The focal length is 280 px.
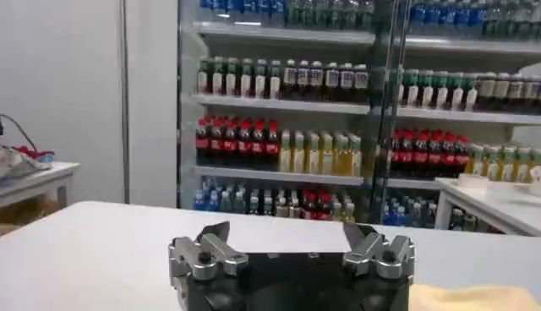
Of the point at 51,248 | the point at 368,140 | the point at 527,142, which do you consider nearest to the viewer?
the point at 51,248

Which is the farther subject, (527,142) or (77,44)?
(77,44)

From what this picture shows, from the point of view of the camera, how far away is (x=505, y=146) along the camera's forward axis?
142.1 centimetres

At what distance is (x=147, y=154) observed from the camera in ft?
6.66

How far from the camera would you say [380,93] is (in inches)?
49.71

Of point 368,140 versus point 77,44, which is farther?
point 77,44

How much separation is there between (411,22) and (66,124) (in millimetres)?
2318

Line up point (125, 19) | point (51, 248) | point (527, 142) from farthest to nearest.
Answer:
point (125, 19), point (527, 142), point (51, 248)

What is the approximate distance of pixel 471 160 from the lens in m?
1.39

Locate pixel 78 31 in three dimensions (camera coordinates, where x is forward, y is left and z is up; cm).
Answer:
(191.4, 133.7, 88.3)

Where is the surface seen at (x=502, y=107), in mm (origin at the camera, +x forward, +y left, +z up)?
(1411, -1180, 263)

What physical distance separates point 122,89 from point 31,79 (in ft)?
2.21

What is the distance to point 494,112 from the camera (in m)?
1.40

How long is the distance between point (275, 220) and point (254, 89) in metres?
0.89

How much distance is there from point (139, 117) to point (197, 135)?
0.83m

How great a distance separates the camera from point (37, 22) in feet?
6.29

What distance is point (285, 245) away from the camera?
1.809 ft

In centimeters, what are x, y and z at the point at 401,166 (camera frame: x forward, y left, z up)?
(143.2, -66.8, -4.0)

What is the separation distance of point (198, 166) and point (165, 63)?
3.095 ft

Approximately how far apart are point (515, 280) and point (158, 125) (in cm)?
200.3

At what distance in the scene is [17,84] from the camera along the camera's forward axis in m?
1.99

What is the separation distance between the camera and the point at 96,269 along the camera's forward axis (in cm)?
43.4

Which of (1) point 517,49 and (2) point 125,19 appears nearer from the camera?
(1) point 517,49
